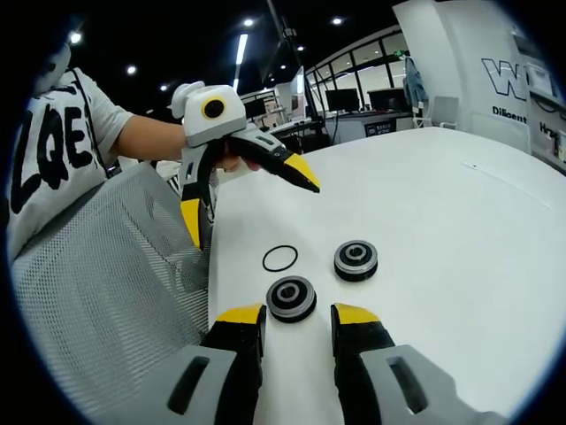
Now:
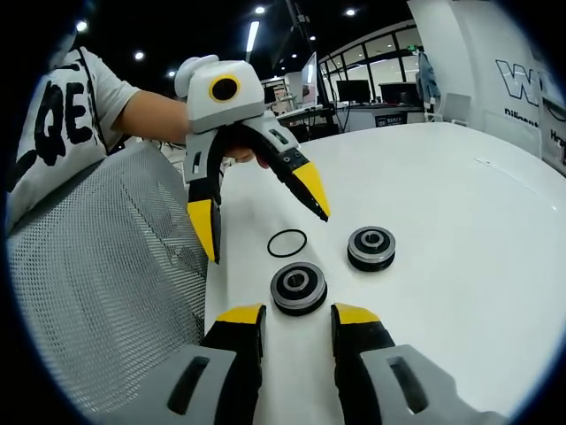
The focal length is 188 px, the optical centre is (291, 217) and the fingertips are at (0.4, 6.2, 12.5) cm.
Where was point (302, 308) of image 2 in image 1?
[294, 316]
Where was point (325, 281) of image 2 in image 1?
[315, 291]
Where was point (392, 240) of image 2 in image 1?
[374, 252]
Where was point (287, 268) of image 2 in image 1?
[280, 282]
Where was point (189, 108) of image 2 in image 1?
[185, 126]
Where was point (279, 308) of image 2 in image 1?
[275, 316]
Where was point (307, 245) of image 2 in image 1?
[298, 260]
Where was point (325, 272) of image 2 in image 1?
[315, 283]
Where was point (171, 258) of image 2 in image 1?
[173, 274]
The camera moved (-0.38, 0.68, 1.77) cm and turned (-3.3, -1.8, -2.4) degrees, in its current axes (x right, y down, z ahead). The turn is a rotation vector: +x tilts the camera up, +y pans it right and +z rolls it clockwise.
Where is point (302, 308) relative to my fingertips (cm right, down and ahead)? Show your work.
Match in image 1: (294, 316)
Lens distortion: small
Without the rotation = (294, 316) rotated by (3.3, 1.8, 2.4) degrees = (296, 303)
Parallax in x = 296 - 302 = -6 px, too small to triangulate
Depth by eye ≈ 12.1 cm
Right of the camera ≈ 0.7 cm
Down from the camera ≈ 6.4 cm
Offset = (right, down, depth) - fingertips = (0.7, 6.4, 12.1) - (0.4, 6.2, 12.5) = (0.3, 0.2, -0.4) cm
Would closing now pinch that exact spot? yes
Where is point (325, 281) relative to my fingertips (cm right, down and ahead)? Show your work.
Match in image 1: (315, 291)
Lens distortion: small
Without the rotation = (315, 291) rotated by (3.3, 1.8, 2.4) degrees = (318, 280)
Parallax in x = 318 - 325 = -7 px, too small to triangulate
Depth by eye ≈ 14.5 cm
Right of the camera ≈ 2.8 cm
Down from the camera ≈ 5.2 cm
Offset = (right, down, depth) - fingertips = (2.8, 5.2, 14.5) - (0.4, 6.2, 12.5) = (2.4, -1.0, 2.0) cm
Would closing now pinch that exact spot? no
